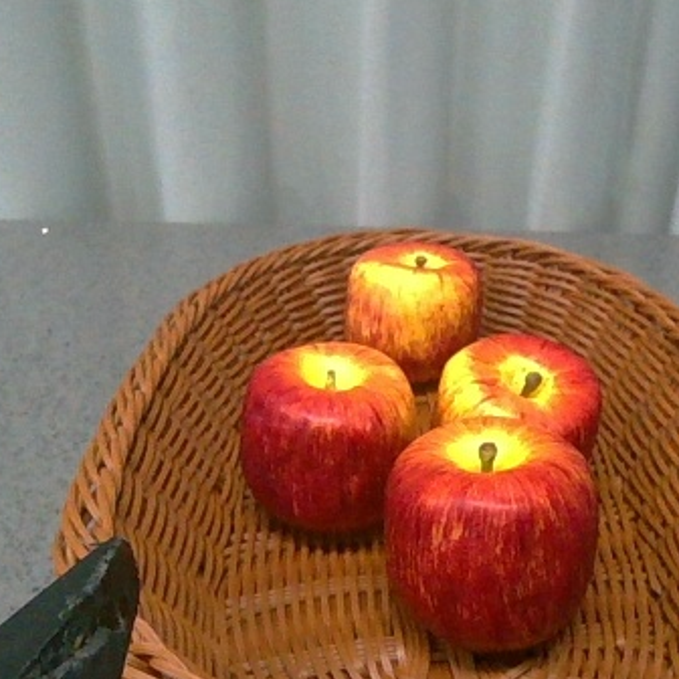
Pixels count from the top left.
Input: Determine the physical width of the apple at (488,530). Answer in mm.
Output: That'd be about 64 millimetres.
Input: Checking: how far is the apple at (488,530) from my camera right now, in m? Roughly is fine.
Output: Close to 0.23 metres.
